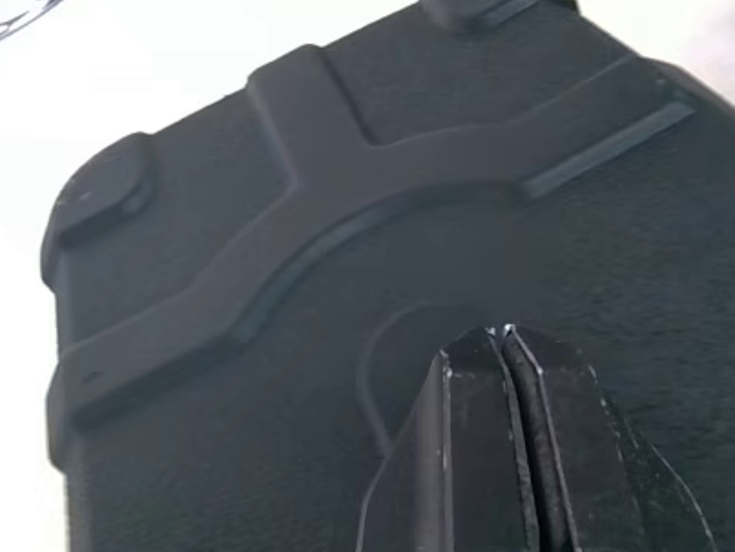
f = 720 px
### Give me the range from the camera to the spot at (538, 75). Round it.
15 cm

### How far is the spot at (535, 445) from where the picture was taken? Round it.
7 cm

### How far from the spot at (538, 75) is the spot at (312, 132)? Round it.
5 cm

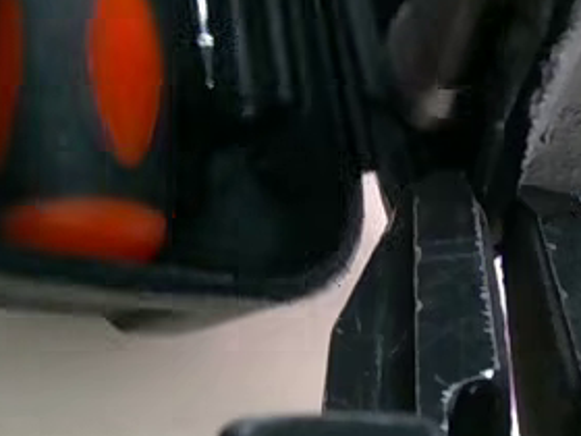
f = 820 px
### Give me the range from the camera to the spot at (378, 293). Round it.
8 cm

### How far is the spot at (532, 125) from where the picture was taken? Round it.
9 cm

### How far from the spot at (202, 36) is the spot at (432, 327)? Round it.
10 cm

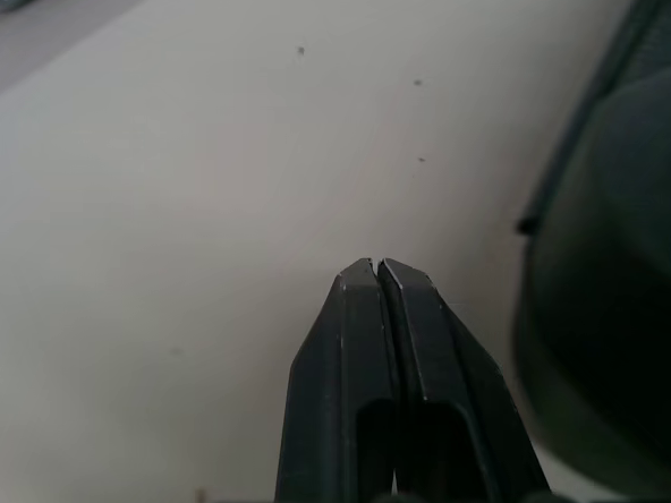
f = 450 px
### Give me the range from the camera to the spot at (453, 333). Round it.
7 cm

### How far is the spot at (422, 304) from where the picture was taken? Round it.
7 cm

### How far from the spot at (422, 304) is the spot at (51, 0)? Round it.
24 cm

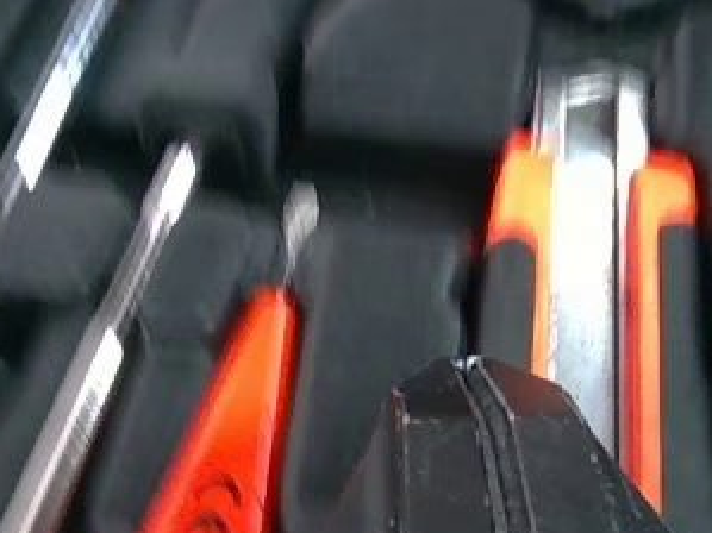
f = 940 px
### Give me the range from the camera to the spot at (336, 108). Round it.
15 cm

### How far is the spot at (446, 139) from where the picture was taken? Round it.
14 cm

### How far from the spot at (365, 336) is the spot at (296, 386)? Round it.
1 cm

